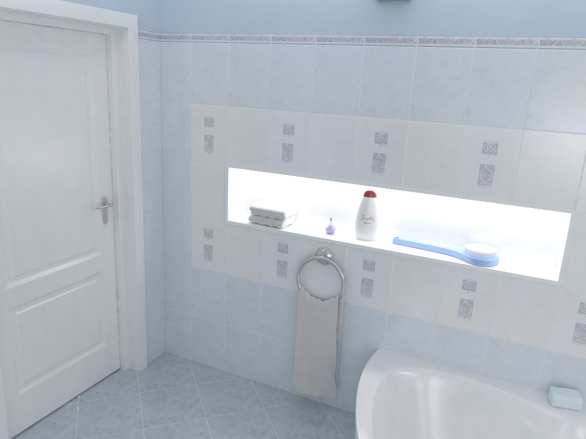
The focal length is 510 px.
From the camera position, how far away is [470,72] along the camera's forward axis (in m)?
2.26

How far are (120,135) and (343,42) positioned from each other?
133 cm

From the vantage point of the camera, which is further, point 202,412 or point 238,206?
point 238,206

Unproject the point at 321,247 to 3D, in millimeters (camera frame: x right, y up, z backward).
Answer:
(158, -151, -2766)

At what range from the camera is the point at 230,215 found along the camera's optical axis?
301 centimetres

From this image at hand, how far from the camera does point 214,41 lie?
2.77m

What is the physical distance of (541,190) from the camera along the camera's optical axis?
7.35ft

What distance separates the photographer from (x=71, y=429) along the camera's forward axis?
105 inches

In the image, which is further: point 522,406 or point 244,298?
point 244,298

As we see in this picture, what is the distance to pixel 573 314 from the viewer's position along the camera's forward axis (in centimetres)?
229

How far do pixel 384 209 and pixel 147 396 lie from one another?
1743mm

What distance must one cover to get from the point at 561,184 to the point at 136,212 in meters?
2.21

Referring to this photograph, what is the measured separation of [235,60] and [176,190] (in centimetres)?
87

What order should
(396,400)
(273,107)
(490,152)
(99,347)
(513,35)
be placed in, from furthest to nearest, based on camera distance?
(99,347)
(273,107)
(396,400)
(490,152)
(513,35)

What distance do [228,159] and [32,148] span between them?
3.26 ft

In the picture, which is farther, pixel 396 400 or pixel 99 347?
pixel 99 347

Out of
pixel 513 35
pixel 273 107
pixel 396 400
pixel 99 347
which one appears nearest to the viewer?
pixel 513 35

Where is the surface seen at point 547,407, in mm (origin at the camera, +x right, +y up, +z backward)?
(1160, -855, -2308)

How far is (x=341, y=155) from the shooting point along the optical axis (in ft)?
8.54

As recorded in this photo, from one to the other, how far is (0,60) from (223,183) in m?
1.24

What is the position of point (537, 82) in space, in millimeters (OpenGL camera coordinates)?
(1039, 585, -2155)

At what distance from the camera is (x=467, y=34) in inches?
87.9

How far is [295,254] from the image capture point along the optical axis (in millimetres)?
2847
